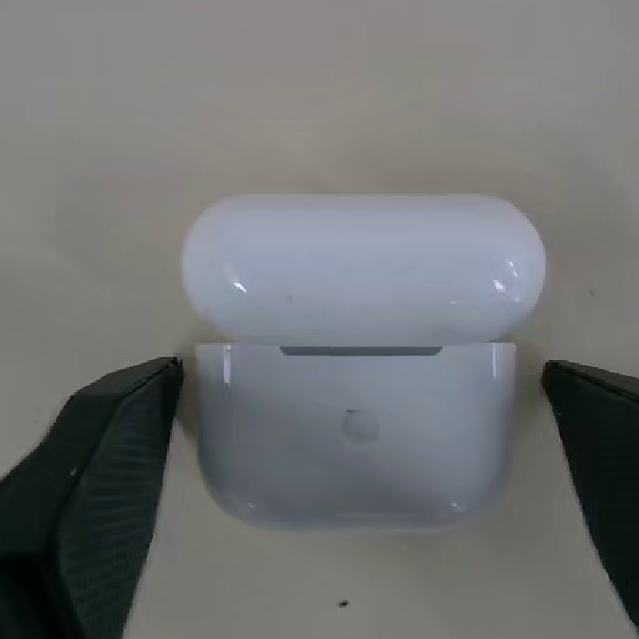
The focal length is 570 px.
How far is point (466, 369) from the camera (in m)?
0.085
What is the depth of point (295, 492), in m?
0.088
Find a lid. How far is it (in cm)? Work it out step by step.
Pixel: (283, 270)
Endpoints: (363, 196), (363, 346)
Size in pixels = 346 - 196 = 150 px
True size ≈ 2.0 cm
Depth = focal length * true size / size in pixels = 570 * 2.0 / 150 = 7.6 cm
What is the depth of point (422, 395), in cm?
8.4
